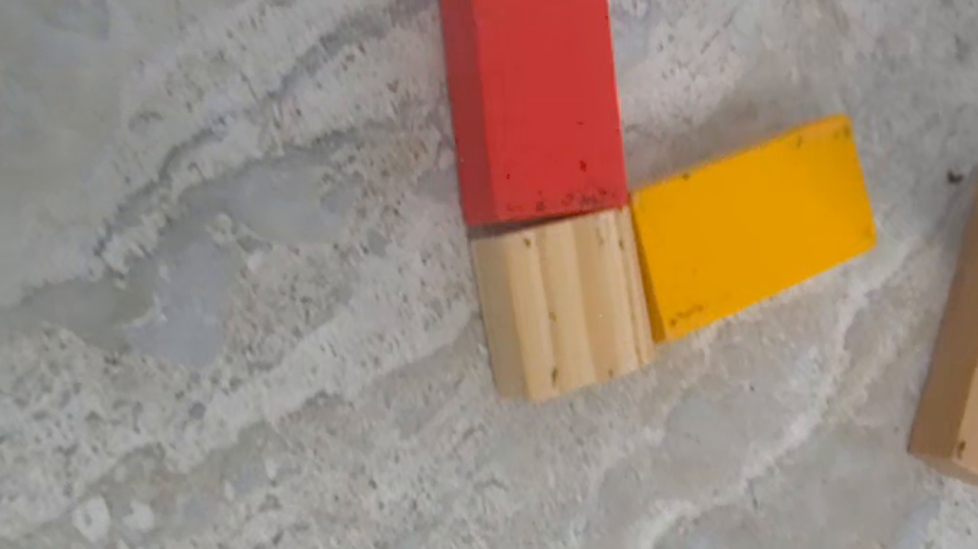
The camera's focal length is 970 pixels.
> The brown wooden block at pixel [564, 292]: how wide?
3.2cm.
